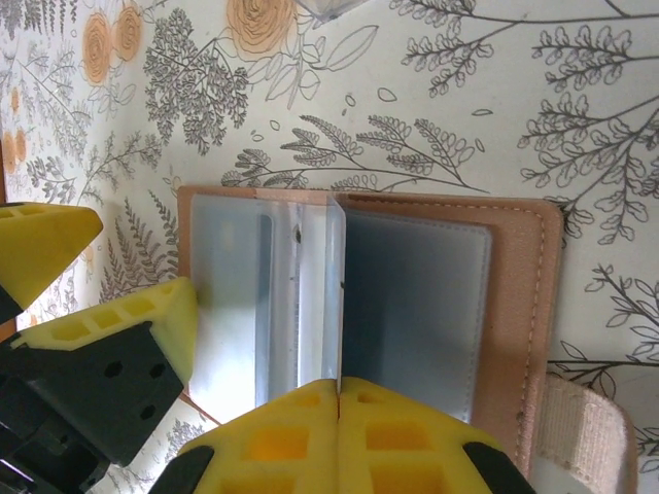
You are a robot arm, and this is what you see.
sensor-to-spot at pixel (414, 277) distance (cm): 11.3
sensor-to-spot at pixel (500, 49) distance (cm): 9.6
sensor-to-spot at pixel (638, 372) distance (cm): 8.5
